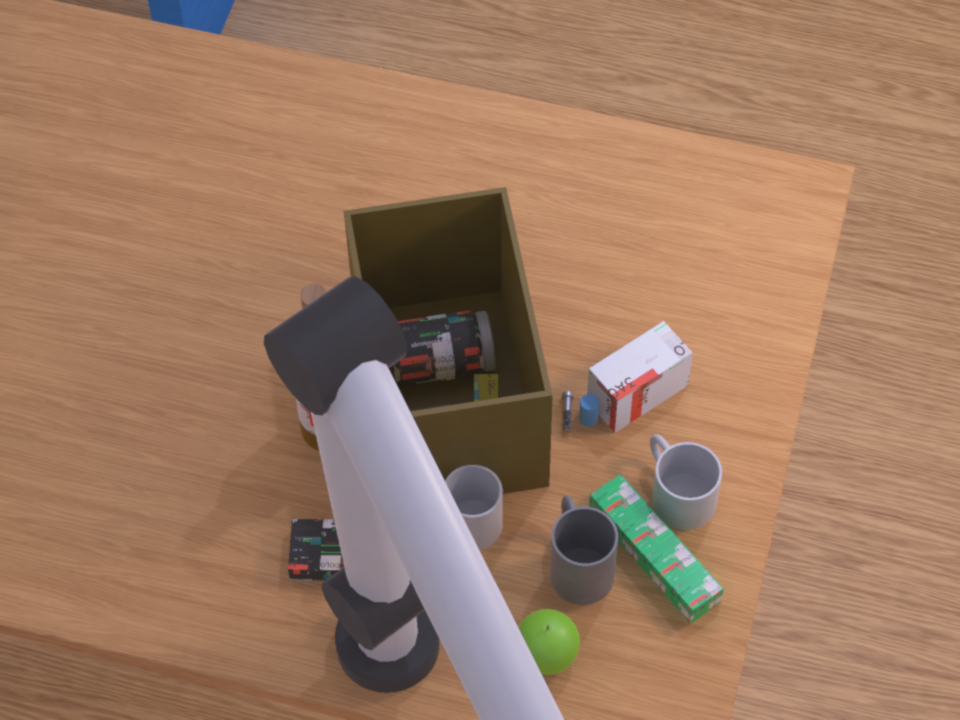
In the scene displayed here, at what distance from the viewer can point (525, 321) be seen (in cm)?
265.9

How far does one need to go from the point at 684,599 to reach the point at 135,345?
782 mm

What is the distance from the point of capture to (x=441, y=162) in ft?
9.870

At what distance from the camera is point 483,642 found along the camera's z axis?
205.9 cm

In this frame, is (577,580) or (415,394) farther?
(415,394)

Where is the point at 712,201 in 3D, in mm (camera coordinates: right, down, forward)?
(310, -211, 2970)

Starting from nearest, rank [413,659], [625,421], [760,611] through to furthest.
1. [413,659]
2. [625,421]
3. [760,611]

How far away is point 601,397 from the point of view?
108.57 inches

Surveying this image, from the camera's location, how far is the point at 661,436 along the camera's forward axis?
106.62 inches

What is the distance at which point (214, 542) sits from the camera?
2.710 meters

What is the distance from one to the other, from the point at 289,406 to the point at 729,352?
0.564 m

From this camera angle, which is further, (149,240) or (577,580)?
(149,240)

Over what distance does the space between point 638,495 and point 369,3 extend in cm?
193.0

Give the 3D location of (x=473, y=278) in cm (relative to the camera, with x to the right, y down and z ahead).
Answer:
(-0.8, -10.4, 285.8)

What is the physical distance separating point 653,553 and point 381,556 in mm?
417

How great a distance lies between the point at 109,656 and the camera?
2.650m

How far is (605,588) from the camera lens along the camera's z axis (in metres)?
2.647
